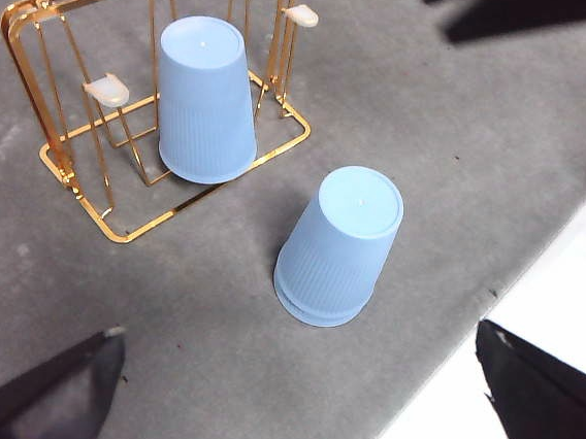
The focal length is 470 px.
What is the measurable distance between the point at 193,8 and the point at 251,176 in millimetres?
257

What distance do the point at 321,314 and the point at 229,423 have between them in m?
0.102

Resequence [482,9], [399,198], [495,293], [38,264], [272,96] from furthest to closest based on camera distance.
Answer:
1. [272,96]
2. [495,293]
3. [38,264]
4. [399,198]
5. [482,9]

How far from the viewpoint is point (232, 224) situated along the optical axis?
423mm

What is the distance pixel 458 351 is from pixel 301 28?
1.379 ft

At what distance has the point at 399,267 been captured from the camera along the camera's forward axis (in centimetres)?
42.6

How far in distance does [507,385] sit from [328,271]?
219 mm

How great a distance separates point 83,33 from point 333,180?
381 mm

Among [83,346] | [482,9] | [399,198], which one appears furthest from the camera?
[399,198]

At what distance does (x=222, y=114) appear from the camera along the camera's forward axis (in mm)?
340

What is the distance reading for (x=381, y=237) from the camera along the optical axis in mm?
288

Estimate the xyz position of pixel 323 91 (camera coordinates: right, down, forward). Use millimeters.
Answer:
(35, -146, 533)

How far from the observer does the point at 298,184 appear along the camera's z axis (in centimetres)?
45.8

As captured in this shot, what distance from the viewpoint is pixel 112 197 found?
0.419 meters

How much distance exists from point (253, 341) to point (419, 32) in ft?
1.541

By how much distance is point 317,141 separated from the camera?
1.612 feet

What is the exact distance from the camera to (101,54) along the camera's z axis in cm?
51.0

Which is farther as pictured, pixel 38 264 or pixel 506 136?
pixel 506 136

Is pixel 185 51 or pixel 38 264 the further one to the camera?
pixel 38 264

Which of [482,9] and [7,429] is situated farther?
[482,9]

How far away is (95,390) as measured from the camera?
0.106m

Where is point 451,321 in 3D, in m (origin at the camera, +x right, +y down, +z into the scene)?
(0.138, 0.089, 0.405)

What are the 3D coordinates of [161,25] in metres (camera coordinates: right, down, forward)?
(-0.152, -0.225, 0.549)
